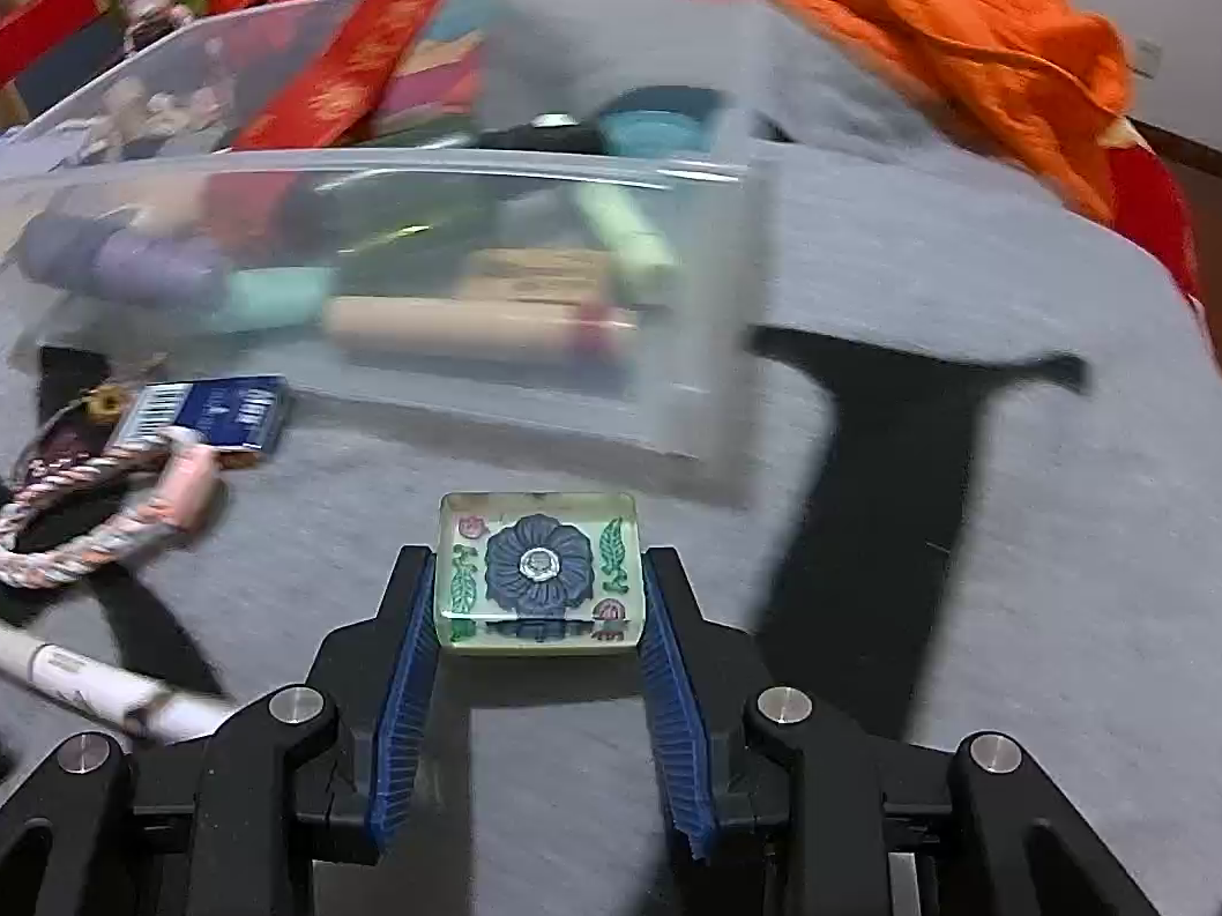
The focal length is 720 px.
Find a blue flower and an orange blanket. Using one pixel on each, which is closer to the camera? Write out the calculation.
Blue flower: at (541, 564), depth ≈ 11.5 cm
Orange blanket: at (1053, 105), depth ≈ 30.5 cm
Comparison: 11.5 < 30.5
Answer: blue flower
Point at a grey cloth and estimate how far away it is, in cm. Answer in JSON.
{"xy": [1118, 616], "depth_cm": 11.3}
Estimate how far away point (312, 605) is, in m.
0.14
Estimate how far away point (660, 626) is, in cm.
9.7
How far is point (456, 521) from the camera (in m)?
0.12
